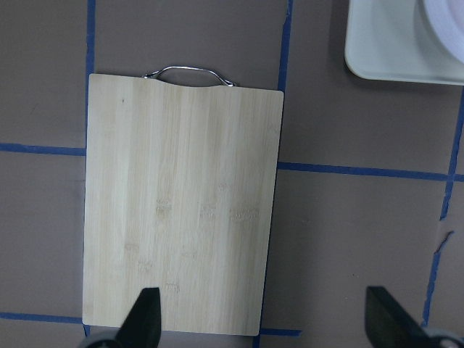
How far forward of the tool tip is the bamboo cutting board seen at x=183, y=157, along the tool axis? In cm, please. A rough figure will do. About 28 cm.
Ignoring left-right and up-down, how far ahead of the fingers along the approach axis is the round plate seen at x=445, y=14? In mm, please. Something like 286 mm.
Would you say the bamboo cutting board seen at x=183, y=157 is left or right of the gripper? It's left for the bamboo cutting board seen at x=183, y=157.
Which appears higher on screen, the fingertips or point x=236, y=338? In the shot, the fingertips appear higher than point x=236, y=338.
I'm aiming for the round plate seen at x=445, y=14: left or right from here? Should be right.
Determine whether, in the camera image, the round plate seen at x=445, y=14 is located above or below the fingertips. The round plate seen at x=445, y=14 appears above the fingertips in the camera image.
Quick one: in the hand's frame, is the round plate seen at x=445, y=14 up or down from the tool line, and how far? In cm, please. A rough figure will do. The gripper's vertical error to the round plate seen at x=445, y=14, expressed in its own frame, is 23 cm up.
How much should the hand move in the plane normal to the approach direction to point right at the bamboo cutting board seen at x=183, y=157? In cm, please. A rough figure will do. The in-plane displacement from the gripper axis to the bamboo cutting board seen at x=183, y=157 amounts to 8 cm to the left and 5 cm up.
